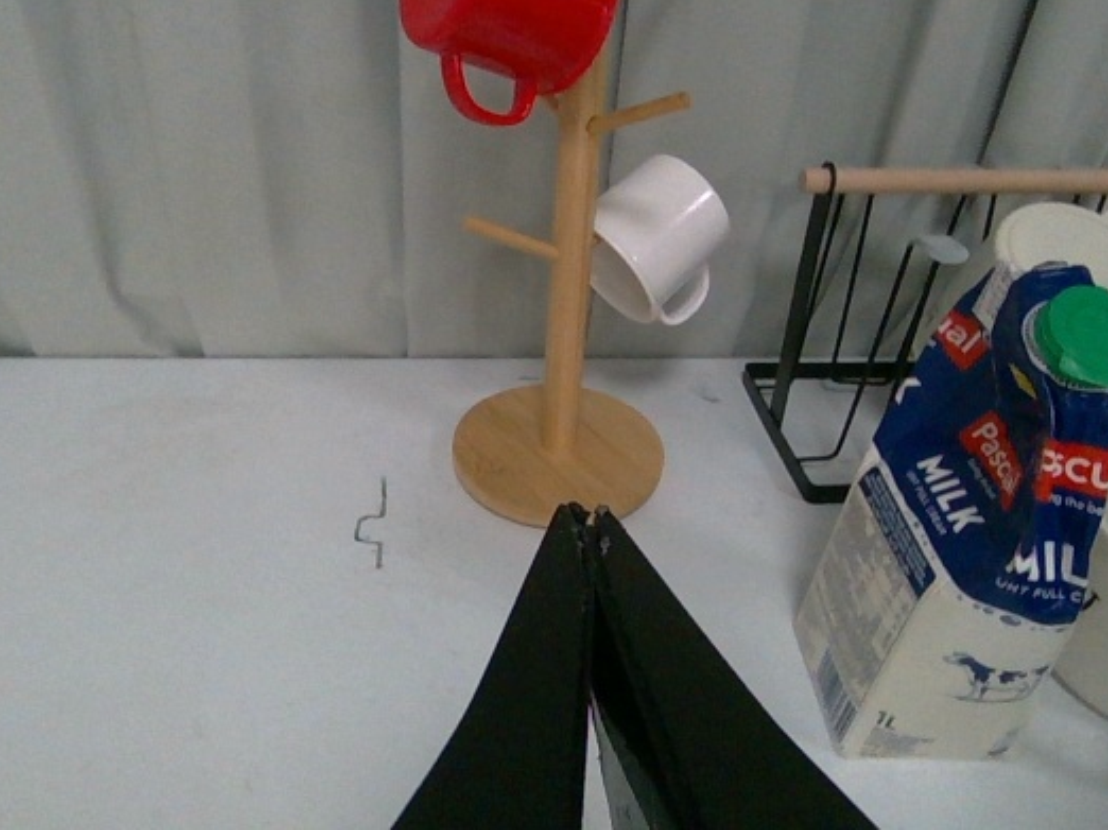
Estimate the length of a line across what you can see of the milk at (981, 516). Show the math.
Actual span ≈ 9.3 cm
Opposite edges: (862, 466), (1090, 563)
Apparent span = √((1090 - 862)² + (563 - 466)²) = 248 px
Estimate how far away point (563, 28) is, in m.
0.340
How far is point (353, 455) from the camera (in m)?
0.512
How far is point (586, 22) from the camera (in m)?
0.342
